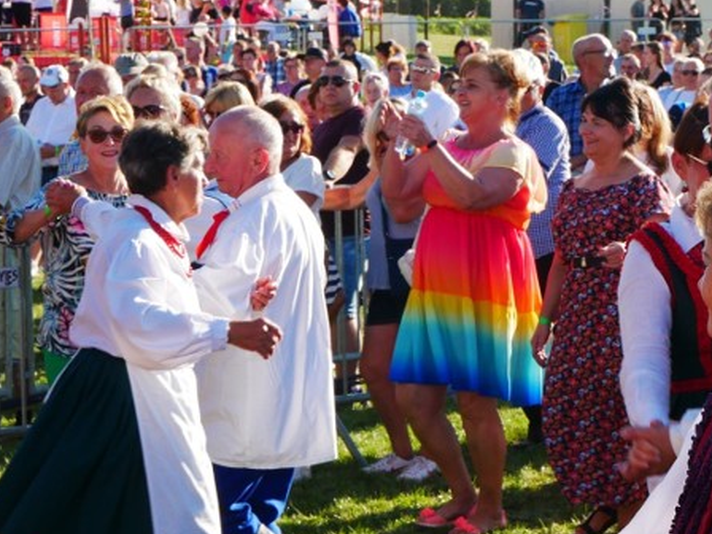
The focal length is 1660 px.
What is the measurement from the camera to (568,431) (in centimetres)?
626

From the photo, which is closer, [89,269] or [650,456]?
[650,456]

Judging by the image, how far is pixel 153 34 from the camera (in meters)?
25.1

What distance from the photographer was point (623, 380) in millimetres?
4175

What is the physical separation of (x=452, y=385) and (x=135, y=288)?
2125 millimetres

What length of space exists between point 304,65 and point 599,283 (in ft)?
34.5

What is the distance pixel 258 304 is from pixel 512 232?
175 centimetres

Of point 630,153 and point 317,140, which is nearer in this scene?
point 630,153

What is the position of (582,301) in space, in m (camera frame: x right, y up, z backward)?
(0.86, -0.13, -6.25)

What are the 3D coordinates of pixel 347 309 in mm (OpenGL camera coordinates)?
(-49, -241, -9499)

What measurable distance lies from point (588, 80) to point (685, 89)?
399 centimetres

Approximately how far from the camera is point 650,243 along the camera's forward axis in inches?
179

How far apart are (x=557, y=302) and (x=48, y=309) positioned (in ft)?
6.83

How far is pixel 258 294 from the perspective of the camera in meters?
5.53

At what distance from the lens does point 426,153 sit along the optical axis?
265 inches

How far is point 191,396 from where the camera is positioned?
17.4ft

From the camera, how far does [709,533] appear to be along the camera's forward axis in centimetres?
285

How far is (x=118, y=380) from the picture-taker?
521 centimetres

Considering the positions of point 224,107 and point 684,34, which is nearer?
point 224,107

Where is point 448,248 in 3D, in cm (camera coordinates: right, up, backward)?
(39, 8, -692)

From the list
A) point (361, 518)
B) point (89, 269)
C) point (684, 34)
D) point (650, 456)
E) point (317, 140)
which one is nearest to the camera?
point (650, 456)

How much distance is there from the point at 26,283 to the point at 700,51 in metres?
16.3

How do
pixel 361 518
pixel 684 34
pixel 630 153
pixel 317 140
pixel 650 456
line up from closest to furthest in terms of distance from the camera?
pixel 650 456 → pixel 630 153 → pixel 361 518 → pixel 317 140 → pixel 684 34
